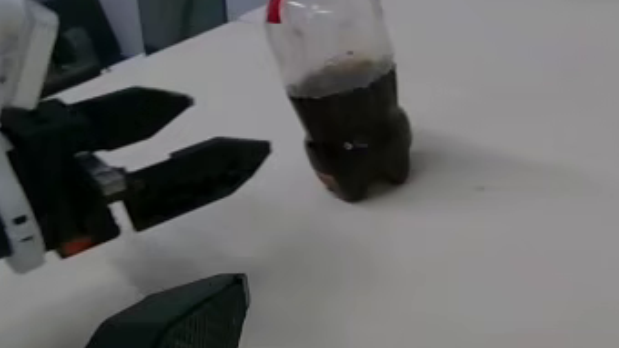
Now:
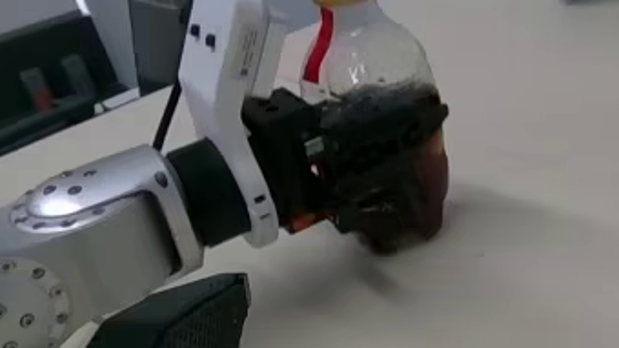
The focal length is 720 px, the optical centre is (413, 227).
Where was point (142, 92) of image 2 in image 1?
[144, 57]
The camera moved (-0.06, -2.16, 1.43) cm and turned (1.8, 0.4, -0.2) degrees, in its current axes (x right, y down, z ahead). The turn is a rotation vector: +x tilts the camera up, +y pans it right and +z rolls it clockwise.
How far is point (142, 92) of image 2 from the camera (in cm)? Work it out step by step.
Same point in image 1: (144, 57)
Lens distortion: small
Without the rotation = (144, 57) rotated by (-1.8, -0.4, 0.2) degrees = (141, 79)
Parallax in y = 79 − 92 = -13 px
Pixels from centre = 79 − 227 = -148 px
Depth = (focal length × move down − pixels from centre × move ahead) / parallax = (720 × (-2.16) − (-148) × 1.43) / (-13) = (-1555.2 − (-211.64)) / (-13) = -1343.56 / (-13) = 103.4 cm
